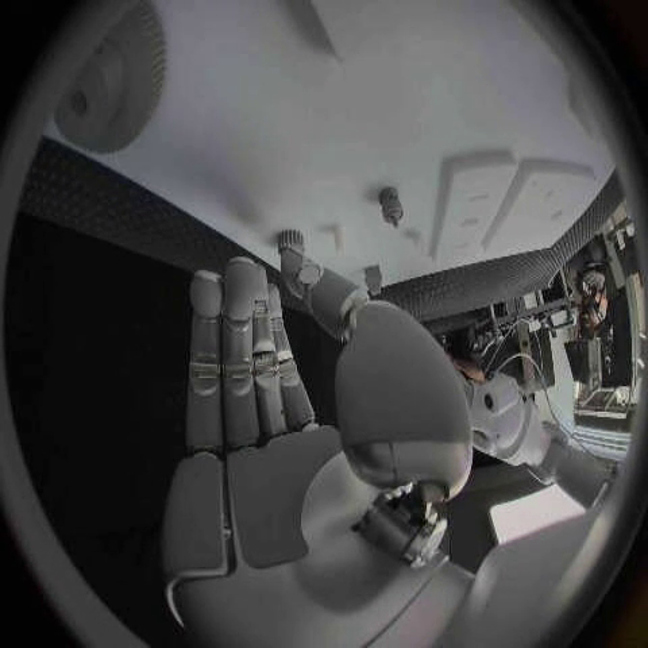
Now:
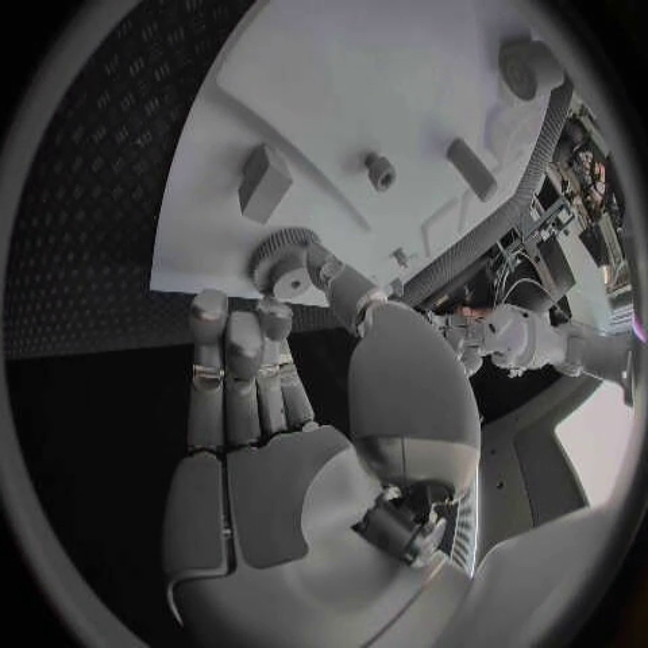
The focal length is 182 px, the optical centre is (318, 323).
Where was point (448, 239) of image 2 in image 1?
[467, 246]
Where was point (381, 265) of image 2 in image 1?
[351, 207]
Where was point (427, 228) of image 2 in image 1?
[453, 173]
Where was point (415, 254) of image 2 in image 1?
[415, 233]
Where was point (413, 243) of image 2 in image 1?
[419, 201]
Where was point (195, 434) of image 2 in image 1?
on the gripper
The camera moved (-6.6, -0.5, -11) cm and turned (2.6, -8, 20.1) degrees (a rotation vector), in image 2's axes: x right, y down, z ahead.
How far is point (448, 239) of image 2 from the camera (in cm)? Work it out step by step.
Same point in image 1: (467, 246)
Lens distortion: too large to triangulate
Depth ≈ 24.5 cm
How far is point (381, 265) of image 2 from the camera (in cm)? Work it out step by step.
Same point in image 1: (351, 207)
Lens distortion: too large to triangulate
Depth ≈ 22.5 cm
